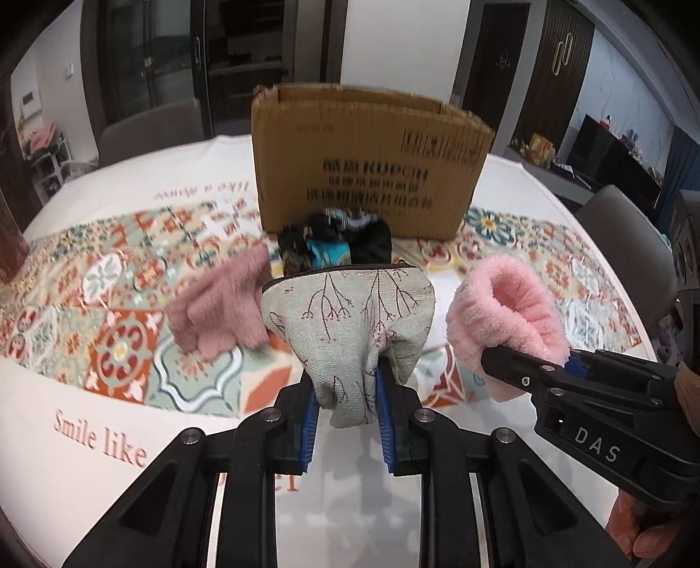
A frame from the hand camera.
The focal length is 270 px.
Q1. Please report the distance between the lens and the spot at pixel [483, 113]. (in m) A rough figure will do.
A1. 2.38 meters

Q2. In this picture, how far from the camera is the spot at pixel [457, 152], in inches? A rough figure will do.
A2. 9 inches

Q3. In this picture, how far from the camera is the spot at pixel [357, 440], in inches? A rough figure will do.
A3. 7 inches

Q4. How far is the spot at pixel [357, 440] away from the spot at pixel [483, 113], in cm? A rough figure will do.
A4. 341 centimeters

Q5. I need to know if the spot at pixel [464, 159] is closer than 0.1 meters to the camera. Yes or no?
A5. No

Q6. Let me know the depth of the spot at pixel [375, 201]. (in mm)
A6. 269 millimeters

